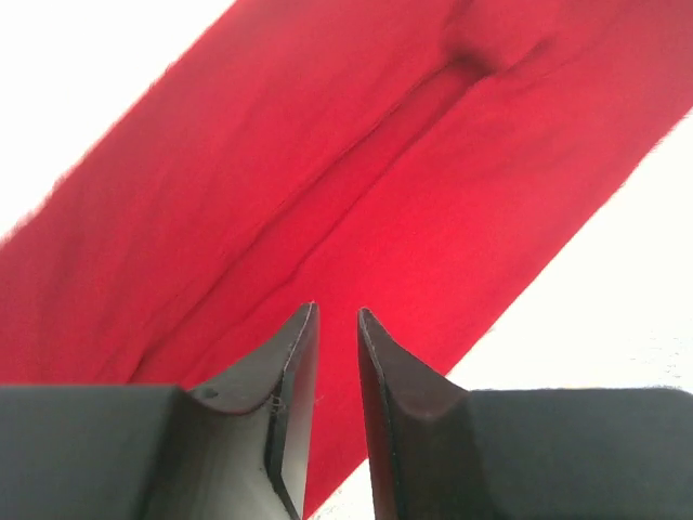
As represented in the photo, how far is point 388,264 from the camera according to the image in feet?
0.866

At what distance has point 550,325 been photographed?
28.0 cm

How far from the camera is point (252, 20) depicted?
24.7 cm

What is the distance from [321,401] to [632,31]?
308mm

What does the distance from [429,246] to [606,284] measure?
0.126m

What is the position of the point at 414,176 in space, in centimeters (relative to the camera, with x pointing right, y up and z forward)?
(4.7, 5.4, 26.1)

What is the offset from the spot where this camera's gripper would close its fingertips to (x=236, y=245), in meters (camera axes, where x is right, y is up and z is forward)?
(-0.059, 0.029, 0.106)

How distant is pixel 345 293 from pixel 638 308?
0.656ft

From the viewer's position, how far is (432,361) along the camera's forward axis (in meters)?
0.273

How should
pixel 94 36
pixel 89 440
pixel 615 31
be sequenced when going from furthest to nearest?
1. pixel 615 31
2. pixel 94 36
3. pixel 89 440

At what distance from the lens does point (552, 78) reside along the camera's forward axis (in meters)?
0.264

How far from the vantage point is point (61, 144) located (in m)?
0.244

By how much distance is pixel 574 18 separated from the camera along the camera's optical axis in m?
0.262

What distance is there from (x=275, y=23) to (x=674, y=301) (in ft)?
1.039

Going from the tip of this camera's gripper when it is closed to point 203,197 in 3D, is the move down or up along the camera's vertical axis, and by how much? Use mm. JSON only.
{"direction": "up", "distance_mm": 57}

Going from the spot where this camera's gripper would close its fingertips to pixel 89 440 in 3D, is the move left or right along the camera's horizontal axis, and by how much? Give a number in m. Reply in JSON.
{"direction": "left", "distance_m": 0.017}

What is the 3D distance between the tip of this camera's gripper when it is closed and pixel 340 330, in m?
0.118

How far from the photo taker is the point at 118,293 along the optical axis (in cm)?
25.0

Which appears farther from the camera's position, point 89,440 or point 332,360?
point 332,360

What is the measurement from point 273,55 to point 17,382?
0.245 meters

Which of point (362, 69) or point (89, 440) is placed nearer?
point (89, 440)

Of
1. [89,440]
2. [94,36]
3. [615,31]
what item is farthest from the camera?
[615,31]

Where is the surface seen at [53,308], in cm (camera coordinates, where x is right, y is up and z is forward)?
(-16.7, -2.6, 24.7)

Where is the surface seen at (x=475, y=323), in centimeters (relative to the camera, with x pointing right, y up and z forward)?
(8.9, -3.8, 27.4)

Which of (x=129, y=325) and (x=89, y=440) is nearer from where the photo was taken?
(x=89, y=440)

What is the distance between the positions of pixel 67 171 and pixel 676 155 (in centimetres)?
38.4

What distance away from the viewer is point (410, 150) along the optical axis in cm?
25.9
